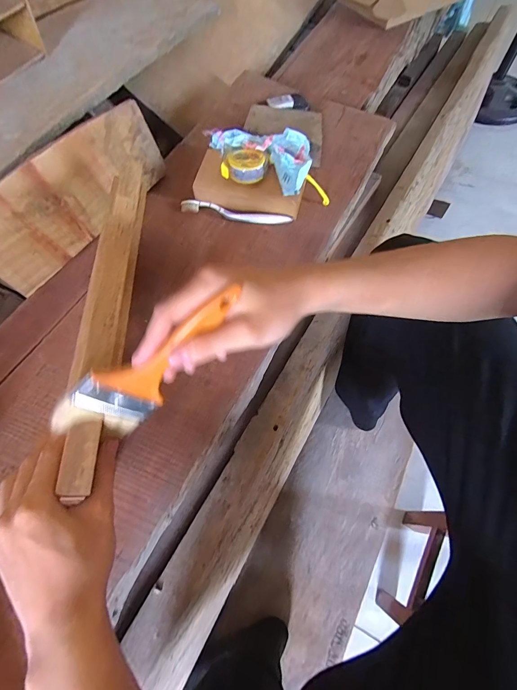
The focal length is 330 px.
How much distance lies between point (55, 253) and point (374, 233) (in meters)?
0.520

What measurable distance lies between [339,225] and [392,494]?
600 millimetres

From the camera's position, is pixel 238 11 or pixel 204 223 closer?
pixel 204 223

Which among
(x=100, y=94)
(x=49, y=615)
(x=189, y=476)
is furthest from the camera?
(x=100, y=94)

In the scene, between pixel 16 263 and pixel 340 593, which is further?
pixel 340 593

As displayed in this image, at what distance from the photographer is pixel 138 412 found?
0.297 metres

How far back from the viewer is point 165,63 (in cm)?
66.8

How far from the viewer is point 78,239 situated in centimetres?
47.9

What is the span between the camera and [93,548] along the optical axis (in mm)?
244

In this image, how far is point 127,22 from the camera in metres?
0.586

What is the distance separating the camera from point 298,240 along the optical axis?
50.5 cm

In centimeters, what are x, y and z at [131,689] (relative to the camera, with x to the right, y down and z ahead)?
(-8.6, 23.1, 21.9)

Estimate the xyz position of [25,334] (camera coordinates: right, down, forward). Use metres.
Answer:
(-0.309, -0.014, 0.432)

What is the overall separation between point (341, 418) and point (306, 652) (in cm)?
46.4

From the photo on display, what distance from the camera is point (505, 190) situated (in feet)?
3.726

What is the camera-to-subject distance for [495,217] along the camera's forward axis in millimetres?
1103

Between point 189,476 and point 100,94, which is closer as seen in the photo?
point 189,476

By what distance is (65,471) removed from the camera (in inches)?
10.18

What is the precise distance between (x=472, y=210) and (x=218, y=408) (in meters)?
1.183

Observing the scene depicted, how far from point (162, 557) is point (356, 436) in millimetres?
541

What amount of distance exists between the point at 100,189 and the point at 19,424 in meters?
0.339

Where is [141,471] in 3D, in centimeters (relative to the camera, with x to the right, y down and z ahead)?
(-13.2, 14.3, 36.9)

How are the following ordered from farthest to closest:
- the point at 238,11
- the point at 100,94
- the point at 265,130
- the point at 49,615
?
the point at 238,11
the point at 265,130
the point at 100,94
the point at 49,615
